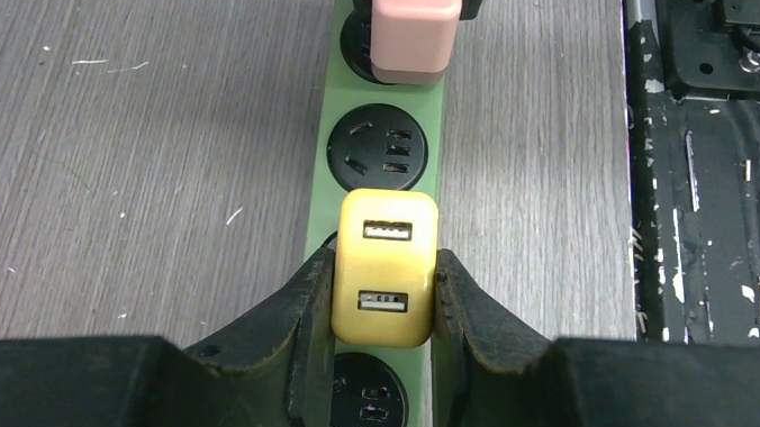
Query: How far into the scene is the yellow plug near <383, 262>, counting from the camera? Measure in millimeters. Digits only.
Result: 123
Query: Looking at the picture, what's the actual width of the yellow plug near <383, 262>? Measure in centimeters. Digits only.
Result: 2.5
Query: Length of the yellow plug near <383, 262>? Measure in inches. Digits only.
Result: 1.6
